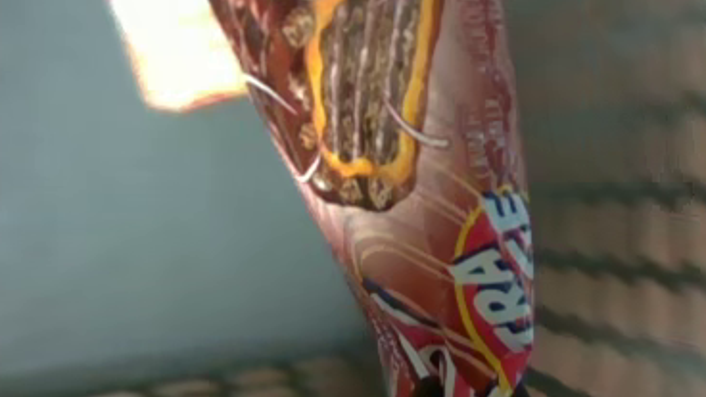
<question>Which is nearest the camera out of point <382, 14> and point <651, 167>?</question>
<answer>Point <382, 14></answer>
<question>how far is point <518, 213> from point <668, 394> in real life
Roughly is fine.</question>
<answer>Around 21 centimetres</answer>
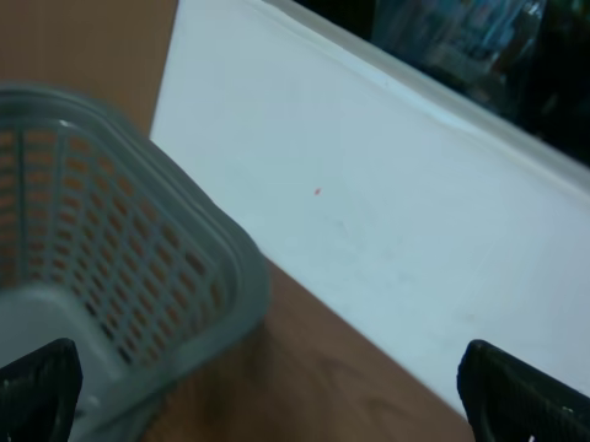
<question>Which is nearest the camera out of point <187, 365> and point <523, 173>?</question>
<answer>Point <187, 365></answer>
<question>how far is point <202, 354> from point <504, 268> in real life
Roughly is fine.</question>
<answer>Around 44 centimetres</answer>
